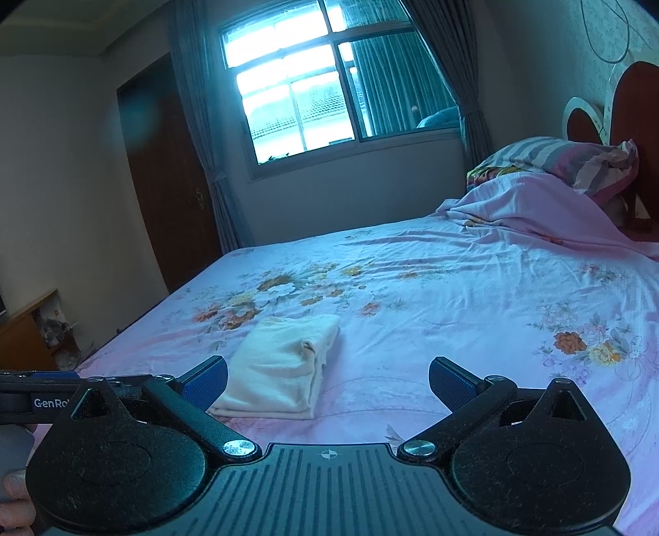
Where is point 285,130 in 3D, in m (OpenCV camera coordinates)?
(-0.349, -1.210, 2.200)

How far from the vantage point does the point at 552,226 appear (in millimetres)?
723

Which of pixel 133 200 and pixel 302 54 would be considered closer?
pixel 302 54

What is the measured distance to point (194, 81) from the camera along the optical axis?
6.038 ft

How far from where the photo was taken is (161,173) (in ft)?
7.712

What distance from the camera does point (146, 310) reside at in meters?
2.658

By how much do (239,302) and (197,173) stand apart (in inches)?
73.50

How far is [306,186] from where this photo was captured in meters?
2.183

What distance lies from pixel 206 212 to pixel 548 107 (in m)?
2.604

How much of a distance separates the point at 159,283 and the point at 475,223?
9.531ft

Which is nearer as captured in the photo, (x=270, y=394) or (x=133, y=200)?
(x=270, y=394)

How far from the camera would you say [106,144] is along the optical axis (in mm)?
2172

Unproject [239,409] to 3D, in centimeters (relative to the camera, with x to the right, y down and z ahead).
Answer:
(-14.1, 19.6, 44.2)

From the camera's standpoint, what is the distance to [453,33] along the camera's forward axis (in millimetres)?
1459

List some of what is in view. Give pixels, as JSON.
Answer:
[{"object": "low wooden shelf", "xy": [29, 334]}]

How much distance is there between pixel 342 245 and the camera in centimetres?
127.6

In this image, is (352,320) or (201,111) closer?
(352,320)

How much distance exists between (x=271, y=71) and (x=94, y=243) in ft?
6.914
